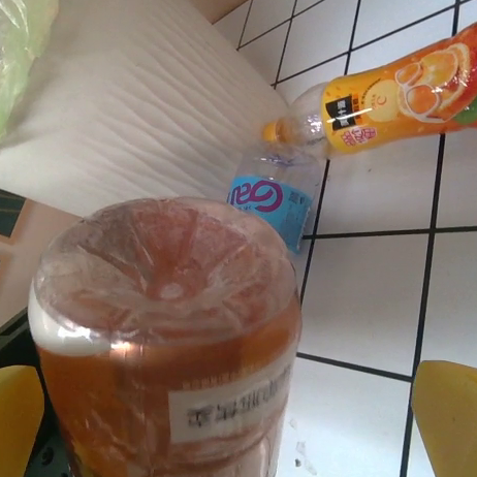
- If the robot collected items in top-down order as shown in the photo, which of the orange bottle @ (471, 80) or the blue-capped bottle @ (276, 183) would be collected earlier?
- the orange bottle
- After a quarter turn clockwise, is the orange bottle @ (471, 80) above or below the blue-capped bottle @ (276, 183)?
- below
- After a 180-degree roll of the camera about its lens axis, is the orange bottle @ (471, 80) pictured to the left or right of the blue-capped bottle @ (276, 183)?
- left
